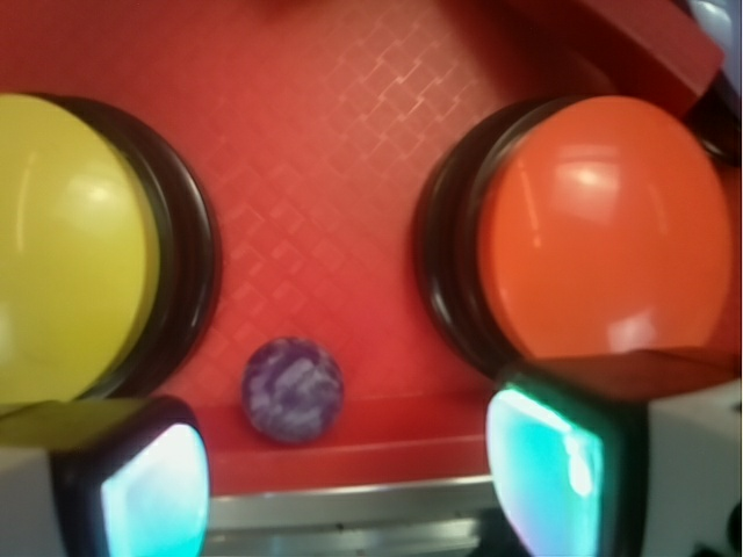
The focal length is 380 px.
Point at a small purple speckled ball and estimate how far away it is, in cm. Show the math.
Position in the image: (291, 390)
Endpoints: (292, 338), (292, 443)
Apparent size = 443 - 338 = 105 px
True size ~ 2.5 cm
Distance = focal length * true size / apparent size = 380 * 2.5 / 105 = 9.0 cm
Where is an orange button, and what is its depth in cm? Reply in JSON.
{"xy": [604, 226], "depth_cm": 8.4}
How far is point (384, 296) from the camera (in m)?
0.113
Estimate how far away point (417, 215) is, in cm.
11.3
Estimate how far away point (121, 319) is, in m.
0.072
